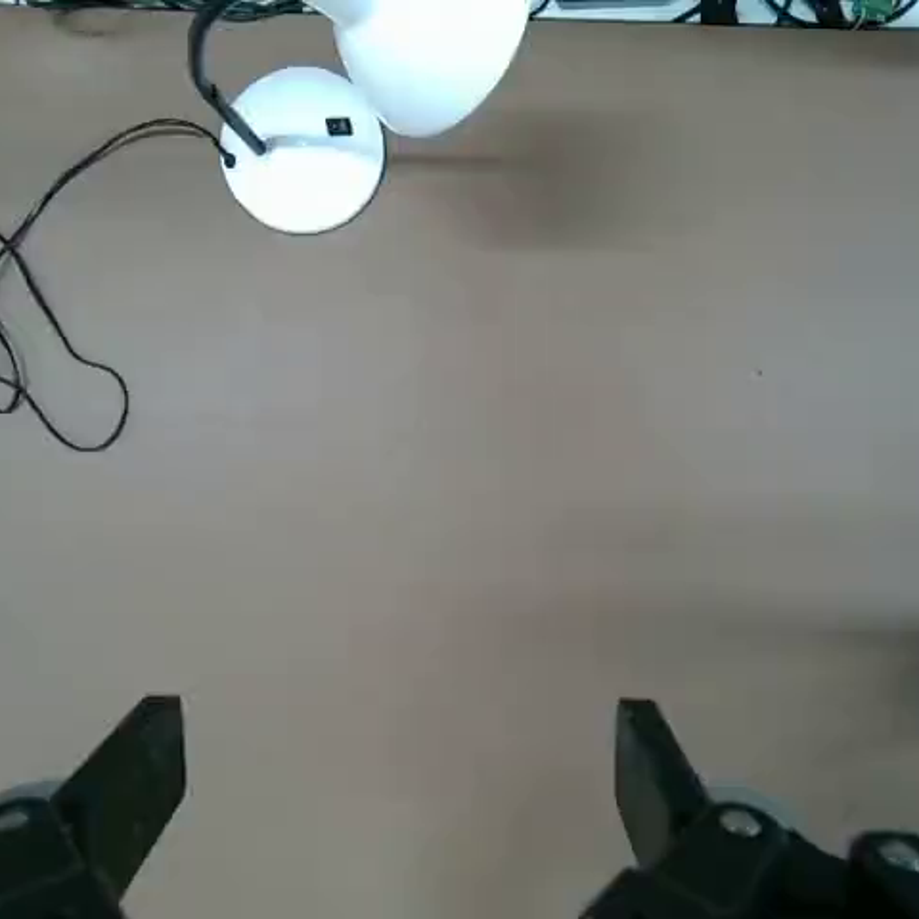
Q1. What's the z-distance of the white lamp from the camera? Report lengths in millimetres. Number only.
A1. 341

Q2. In the wrist-mounted camera's picture, how far above or below the tool's aim does the white lamp appear? Report lengths in millimetres. Number only. Count down as positive.
A2. -216

